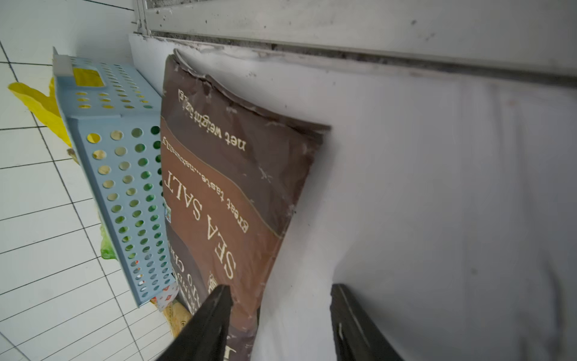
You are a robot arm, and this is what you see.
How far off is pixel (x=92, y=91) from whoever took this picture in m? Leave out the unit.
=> 0.188
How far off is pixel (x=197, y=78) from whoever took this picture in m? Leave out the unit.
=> 0.135
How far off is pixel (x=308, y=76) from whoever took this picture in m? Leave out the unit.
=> 0.082
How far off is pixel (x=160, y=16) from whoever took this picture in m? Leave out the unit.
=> 0.220
